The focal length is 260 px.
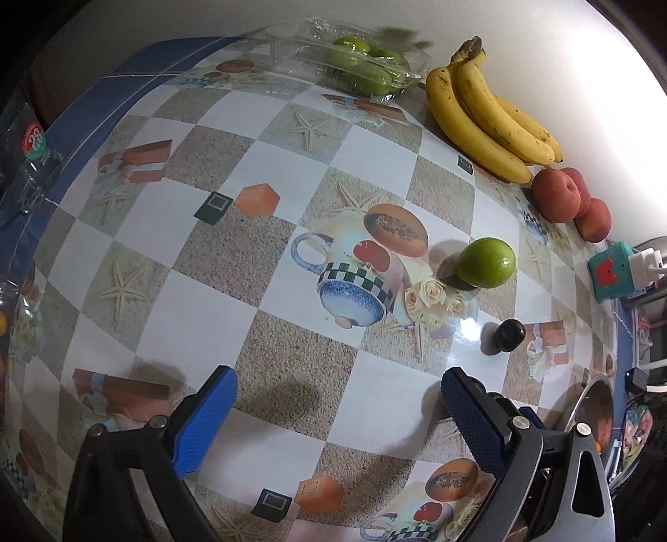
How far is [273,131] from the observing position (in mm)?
184

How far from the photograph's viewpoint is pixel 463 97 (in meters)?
0.195

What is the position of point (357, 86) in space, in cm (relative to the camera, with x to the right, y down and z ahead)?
(2.1, -23.0, 21.5)

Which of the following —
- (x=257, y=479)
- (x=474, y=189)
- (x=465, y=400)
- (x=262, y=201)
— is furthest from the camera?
(x=474, y=189)

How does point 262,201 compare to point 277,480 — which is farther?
point 262,201

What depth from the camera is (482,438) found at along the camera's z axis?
0.232 ft

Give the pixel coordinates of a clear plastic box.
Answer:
(392, 89)

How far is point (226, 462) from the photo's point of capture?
0.395ft

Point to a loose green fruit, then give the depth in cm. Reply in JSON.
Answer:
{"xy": [485, 262], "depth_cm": 16.1}

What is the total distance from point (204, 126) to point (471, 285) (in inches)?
10.73

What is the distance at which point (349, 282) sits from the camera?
16.6 centimetres

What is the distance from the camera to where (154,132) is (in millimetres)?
161

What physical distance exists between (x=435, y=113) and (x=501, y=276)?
0.194m

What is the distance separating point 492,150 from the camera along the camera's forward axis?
0.690ft

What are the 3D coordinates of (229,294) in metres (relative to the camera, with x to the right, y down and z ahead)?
(-0.067, 0.000, 0.148)

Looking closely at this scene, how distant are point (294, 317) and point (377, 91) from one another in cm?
25.4

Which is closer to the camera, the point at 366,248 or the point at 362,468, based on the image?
the point at 362,468

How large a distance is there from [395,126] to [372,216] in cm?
12.3

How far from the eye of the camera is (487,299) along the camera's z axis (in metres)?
0.189
